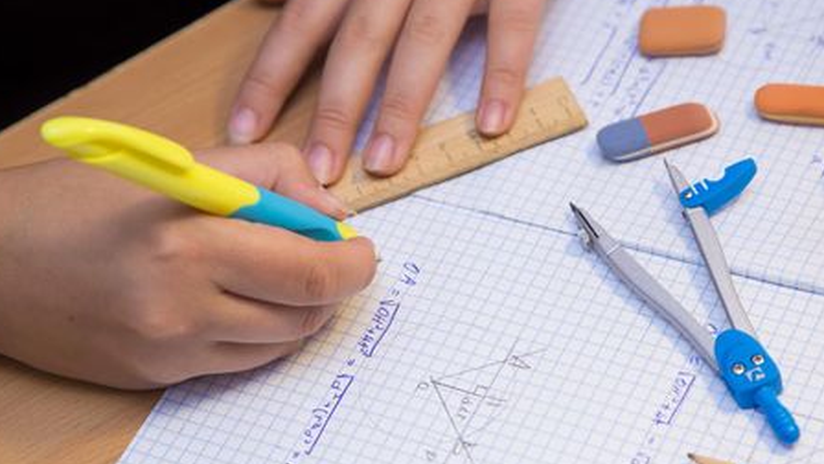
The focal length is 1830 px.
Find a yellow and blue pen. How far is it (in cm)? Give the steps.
Pixel: (184, 175)
Edges: (45, 124), (354, 234)
Size in the image = √((354 - 45)² + (234 - 124)²) = 328 px
Real size ≈ 10.2 cm
Depth = focal length × real size / size in the image = 1830 × 10.2 / 328 = 56.9 cm
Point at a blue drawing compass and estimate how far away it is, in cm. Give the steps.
Pixel: (729, 343)
Edges: (666, 162), (788, 442)
Size in the image = √((788 - 666)² + (442 - 162)²) = 305 px
Real size ≈ 10.1 cm
Depth = focal length × real size / size in the image = 1830 × 10.1 / 305 = 60.6 cm
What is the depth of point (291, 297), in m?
0.612
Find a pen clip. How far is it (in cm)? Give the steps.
Pixel: (114, 142)
Edges: (41, 127), (194, 159)
Size in the image = √((194 - 41)² + (159 - 127)²) = 156 px
Real size ≈ 4.7 cm
Depth = focal length × real size / size in the image = 1830 × 4.7 / 156 = 55.1 cm
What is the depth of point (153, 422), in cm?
62.9
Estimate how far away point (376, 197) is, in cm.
67.2
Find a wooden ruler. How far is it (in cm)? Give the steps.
Pixel: (466, 148)
Edges: (339, 197), (576, 102)
Size in the image = √((576 - 339)² + (197 - 102)²) = 255 px
Real size ≈ 9.5 cm
Depth = focal length × real size / size in the image = 1830 × 9.5 / 255 = 68.2 cm
